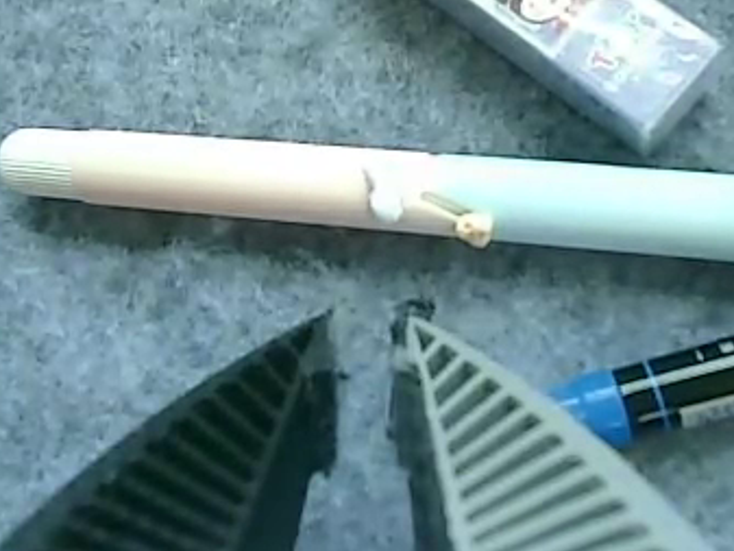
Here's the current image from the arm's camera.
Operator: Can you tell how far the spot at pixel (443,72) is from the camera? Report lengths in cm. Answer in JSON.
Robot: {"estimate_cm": 16.2}
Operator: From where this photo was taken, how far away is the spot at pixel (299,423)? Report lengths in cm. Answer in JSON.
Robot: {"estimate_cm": 11.4}
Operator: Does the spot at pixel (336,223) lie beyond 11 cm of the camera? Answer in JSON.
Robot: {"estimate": true}
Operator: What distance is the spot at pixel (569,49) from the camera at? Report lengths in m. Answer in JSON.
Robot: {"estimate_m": 0.143}
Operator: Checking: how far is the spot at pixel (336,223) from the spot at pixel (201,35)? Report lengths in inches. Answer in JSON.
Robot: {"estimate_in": 1.8}
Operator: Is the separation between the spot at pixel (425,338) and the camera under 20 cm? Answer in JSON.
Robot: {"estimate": true}
